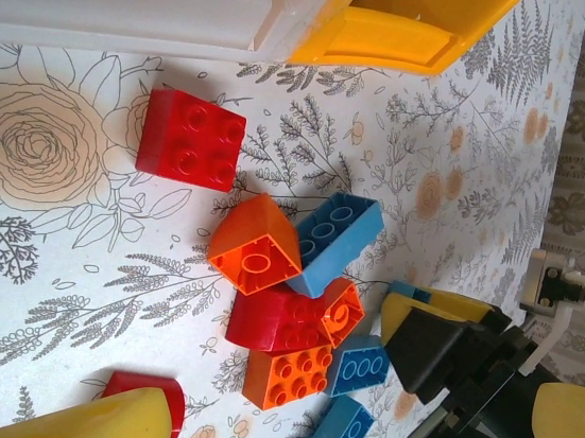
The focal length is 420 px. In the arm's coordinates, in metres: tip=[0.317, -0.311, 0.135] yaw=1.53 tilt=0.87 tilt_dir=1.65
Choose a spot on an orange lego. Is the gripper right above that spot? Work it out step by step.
Orange lego: pixel (253, 249)
Going straight down, the gripper lands at: (126, 274)
Error right in the picture ≈ 0.049 m
Error up in the picture ≈ 0.001 m
Picture right, in the arm's axes = (cos(yaw), sin(yaw)) = (cos(1.53), sin(1.53)) = (0.041, 0.999)
Picture up, in the arm's axes = (-sin(yaw), cos(yaw)) = (-0.999, 0.041)
Move = error right × picture right + error up × picture up = 0.049 × (0.041, 0.999) + 0.001 × (-0.999, 0.041) = (0.001, 0.049) m
Goal = tip + move = (0.317, -0.311) + (0.001, 0.049) = (0.318, -0.262) m
Length of the move = √(0.001² + 0.049²) = 0.049 m
Lined up (within 0.02 m)? 0.049 ≥ 0.02, so no
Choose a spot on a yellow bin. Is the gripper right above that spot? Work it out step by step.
Yellow bin: pixel (418, 35)
Going straight down, the gripper lands at: (126, 274)
Error right in the picture ≈ 0.135 m
Error up in the picture ≈ 0.093 m
Picture right, in the arm's axes = (cos(yaw), sin(yaw)) = (cos(1.53), sin(1.53)) = (0.041, 0.999)
Picture up, in the arm's axes = (-sin(yaw), cos(yaw)) = (-0.999, 0.041)
Move = error right × picture right + error up × picture up = 0.135 × (0.041, 0.999) + 0.093 × (-0.999, 0.041) = (-0.087, 0.139) m
Goal = tip + move = (0.317, -0.311) + (-0.087, 0.139) = (0.230, -0.172) m
Length of the move = √((-0.087)² + 0.139²) = 0.164 m
Lined up (within 0.02 m)? 0.164 ≥ 0.02, so no
